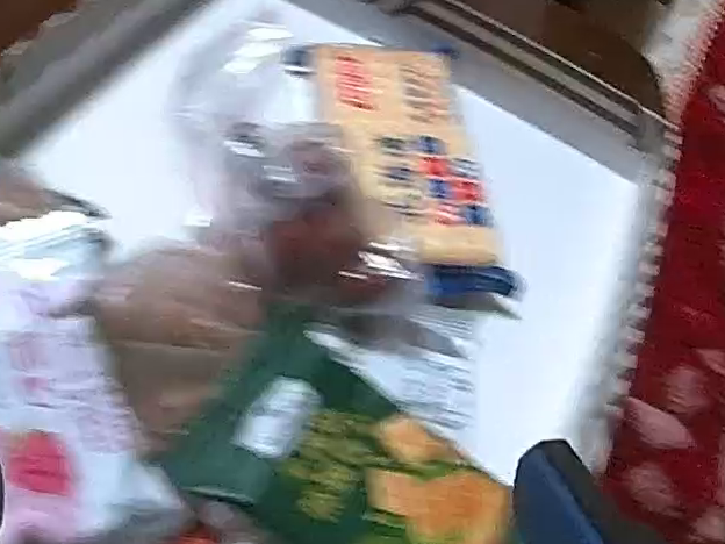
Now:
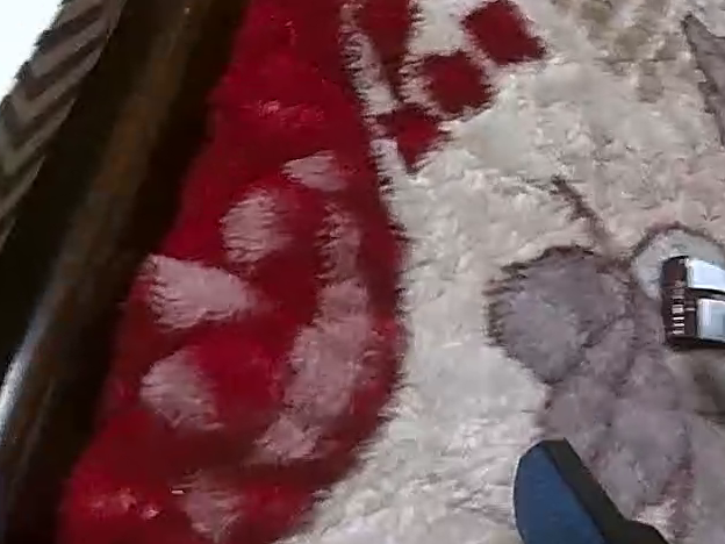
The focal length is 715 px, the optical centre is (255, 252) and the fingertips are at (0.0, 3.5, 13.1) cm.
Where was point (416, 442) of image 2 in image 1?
out of view
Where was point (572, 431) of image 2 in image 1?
out of view
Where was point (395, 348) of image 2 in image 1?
out of view
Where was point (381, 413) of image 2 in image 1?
out of view
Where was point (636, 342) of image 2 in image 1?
out of view
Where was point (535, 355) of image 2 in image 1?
out of view
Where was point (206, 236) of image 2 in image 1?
[654, 389]
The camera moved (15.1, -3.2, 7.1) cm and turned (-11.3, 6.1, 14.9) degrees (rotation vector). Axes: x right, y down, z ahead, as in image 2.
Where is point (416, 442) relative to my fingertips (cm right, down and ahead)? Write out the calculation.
In image 1: out of view, so can't triangulate
Estimated depth ≈ 16.6 cm
Right of the camera ≈ 3.9 cm
Down from the camera ≈ 4.6 cm
From the fingertips = (right, down, depth) − fingertips = (3.9, 4.6, 16.6) − (0.0, 3.5, 13.1) = (3.9, 1.1, 3.5) cm
Between the fingers? no
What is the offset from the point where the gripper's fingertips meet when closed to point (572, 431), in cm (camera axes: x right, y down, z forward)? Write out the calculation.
In image 1: out of view, so can't triangulate
Estimated depth ≈ 16.7 cm
Right of the camera ≈ 8.1 cm
Down from the camera ≈ 4.6 cm
From the fingertips = (right, down, depth) − fingertips = (8.1, 4.6, 16.7) − (0.0, 3.5, 13.1) = (8.1, 1.1, 3.6) cm
Between the fingers? no
